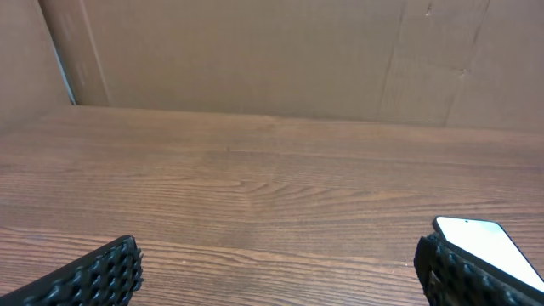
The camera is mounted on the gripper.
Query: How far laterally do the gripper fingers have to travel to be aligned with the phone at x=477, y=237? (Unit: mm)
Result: Estimate: 233 mm to the right.
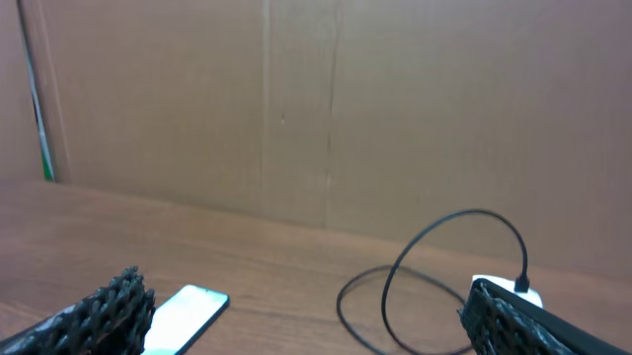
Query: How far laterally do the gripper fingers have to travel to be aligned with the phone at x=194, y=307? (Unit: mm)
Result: Estimate: 156 mm to the left.
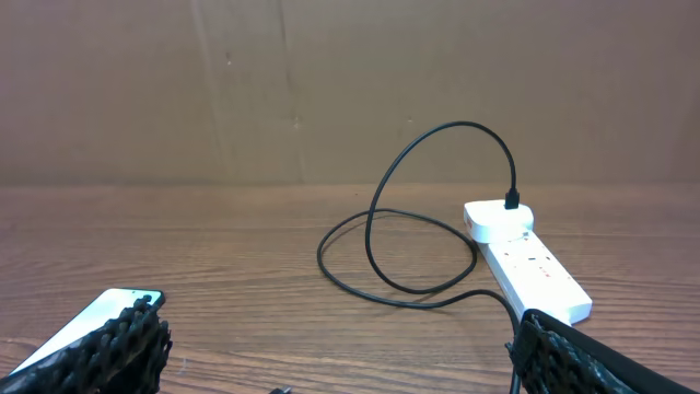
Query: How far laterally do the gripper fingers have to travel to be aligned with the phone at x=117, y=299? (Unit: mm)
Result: Estimate: 249 mm to the left.
